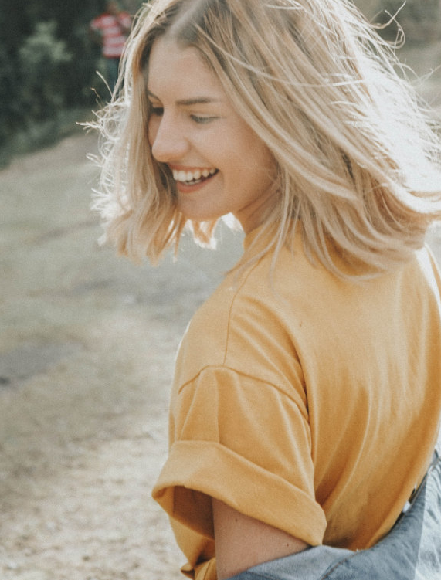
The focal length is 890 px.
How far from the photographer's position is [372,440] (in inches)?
59.4

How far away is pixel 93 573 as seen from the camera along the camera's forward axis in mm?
2742

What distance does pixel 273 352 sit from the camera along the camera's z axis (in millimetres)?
1291

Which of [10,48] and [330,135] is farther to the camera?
[10,48]

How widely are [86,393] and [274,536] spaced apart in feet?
9.21

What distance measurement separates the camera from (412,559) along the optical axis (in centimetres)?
145

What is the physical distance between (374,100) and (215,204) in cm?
35

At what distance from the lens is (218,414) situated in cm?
128

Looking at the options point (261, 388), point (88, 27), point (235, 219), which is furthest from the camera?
point (88, 27)

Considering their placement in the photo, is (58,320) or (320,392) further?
(58,320)

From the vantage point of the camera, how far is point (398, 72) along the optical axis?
11869 mm

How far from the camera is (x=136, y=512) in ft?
10.1

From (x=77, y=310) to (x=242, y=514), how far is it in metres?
4.07

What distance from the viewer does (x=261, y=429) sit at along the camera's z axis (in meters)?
1.27

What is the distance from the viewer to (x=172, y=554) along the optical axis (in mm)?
2817

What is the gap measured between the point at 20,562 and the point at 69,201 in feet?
22.2

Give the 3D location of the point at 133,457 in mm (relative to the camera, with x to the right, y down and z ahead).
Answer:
(-332, 639, 3440)

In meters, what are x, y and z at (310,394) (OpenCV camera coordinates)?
(0.13, 0.15, 1.33)

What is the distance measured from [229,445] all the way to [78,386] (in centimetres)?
293

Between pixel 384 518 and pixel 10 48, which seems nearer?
pixel 384 518

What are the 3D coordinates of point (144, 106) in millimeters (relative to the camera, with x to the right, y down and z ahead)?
(-150, -361, 1749)

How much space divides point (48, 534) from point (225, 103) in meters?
1.94

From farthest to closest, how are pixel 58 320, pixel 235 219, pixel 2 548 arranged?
pixel 58 320 → pixel 2 548 → pixel 235 219
